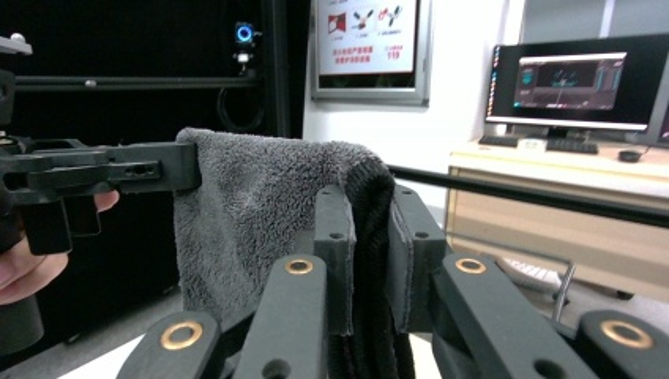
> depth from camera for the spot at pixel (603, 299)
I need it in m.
1.616 meters
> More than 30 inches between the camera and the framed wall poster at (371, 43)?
yes
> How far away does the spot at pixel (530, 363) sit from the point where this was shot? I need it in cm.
4.4 centimeters
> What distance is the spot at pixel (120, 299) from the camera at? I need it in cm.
140.2 centimeters
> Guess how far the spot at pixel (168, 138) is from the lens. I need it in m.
1.347 meters
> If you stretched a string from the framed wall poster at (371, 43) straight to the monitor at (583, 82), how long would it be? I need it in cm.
89.1 centimeters
